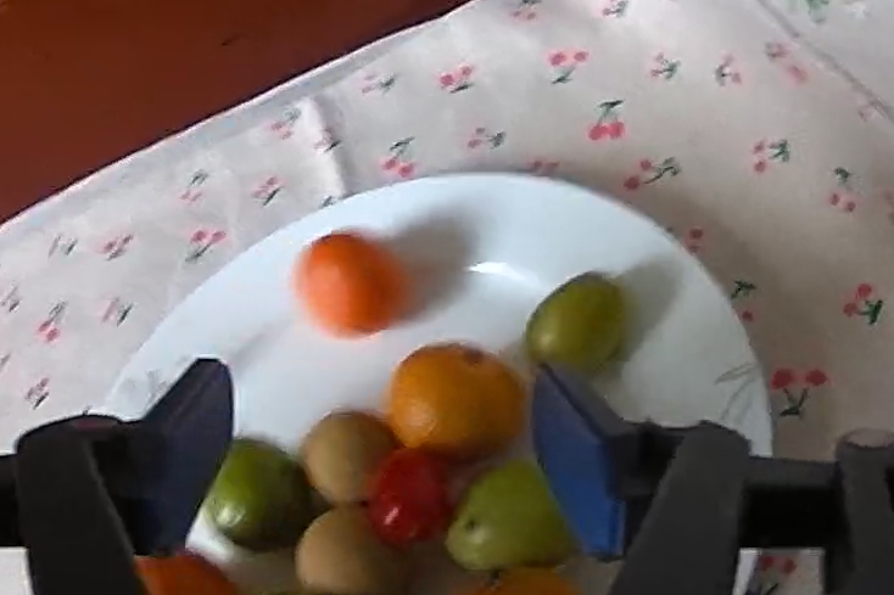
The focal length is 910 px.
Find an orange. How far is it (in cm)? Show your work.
Pixel: (351, 281)
Edge pixels: (314, 241), (386, 329)
Size in pixels = √((386 − 314)² + (329 − 241)²) = 114 px
Real size ≈ 3.5 cm
Depth = focal length × real size / size in pixels = 910 × 3.5 / 114 = 27.9 cm
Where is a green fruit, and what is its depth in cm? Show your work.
Pixel: (580, 318)
Edge pixels: (534, 312), (627, 332)
Size in pixels = √((627 − 534)² + (332 − 312)²) = 95 px
Real size ≈ 2.5 cm
Depth = focal length × real size / size in pixels = 910 × 2.5 / 95 = 23.9 cm
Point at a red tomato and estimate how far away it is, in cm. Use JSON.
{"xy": [409, 497], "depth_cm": 20.4}
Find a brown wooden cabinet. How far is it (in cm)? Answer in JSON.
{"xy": [99, 7], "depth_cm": 34.0}
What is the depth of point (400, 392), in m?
0.227
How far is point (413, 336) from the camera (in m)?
0.271
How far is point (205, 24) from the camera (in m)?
0.357
